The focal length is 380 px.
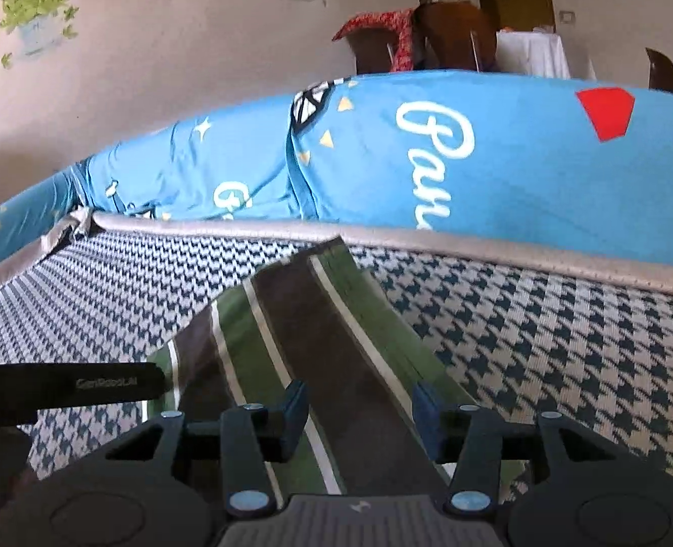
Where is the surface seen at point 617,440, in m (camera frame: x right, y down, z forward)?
(0.152, 0.088, 0.147)

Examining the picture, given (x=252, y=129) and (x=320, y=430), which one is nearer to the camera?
(x=320, y=430)

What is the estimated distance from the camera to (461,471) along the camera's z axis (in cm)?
6.1

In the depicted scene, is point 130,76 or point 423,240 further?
point 130,76

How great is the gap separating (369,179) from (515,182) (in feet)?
0.506

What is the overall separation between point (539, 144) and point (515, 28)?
409.8cm

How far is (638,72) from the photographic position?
2300mm

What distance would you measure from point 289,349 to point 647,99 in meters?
0.379

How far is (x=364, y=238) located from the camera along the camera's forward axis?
0.390 meters

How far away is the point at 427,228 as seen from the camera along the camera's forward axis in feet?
1.248

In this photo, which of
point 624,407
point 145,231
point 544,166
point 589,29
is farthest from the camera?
point 589,29

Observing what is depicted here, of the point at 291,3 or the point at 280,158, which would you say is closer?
the point at 280,158

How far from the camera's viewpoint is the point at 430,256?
0.348 metres

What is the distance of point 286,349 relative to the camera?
21.6 cm

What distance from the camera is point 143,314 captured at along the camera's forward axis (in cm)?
37.0

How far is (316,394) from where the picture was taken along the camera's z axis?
7.53 inches

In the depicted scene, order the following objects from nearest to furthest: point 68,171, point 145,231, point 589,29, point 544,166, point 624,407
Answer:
1. point 624,407
2. point 544,166
3. point 145,231
4. point 68,171
5. point 589,29

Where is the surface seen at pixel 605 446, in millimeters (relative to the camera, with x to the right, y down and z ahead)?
(60, 38, 62)

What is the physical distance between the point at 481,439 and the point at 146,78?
1.579 meters

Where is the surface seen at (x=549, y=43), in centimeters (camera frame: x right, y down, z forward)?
(94.4, -107.8, 127.8)

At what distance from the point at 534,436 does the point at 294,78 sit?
6.030ft

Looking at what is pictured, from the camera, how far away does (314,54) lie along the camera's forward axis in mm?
1644

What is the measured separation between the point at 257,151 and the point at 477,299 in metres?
0.344
